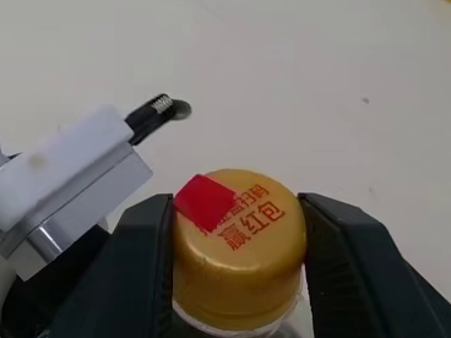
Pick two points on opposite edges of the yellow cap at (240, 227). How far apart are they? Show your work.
Physical size ≈ 3.2 cm
Edges: (240, 170), (240, 328)
Size in pixels = 328 - 170 = 158 px
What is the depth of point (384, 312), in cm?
6.3
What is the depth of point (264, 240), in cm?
9.1
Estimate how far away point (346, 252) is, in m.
0.074
